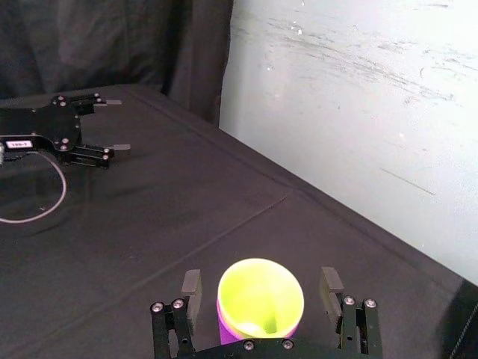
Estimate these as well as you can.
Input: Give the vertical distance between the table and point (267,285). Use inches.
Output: 3.1
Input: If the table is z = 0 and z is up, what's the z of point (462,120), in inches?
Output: 4.3
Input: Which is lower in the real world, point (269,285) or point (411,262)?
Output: point (411,262)
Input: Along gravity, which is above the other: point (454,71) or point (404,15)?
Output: point (404,15)
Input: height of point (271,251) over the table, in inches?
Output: 0.0
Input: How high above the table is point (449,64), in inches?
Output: 7.5
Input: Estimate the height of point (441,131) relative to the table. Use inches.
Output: 3.1
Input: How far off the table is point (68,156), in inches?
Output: 3.9
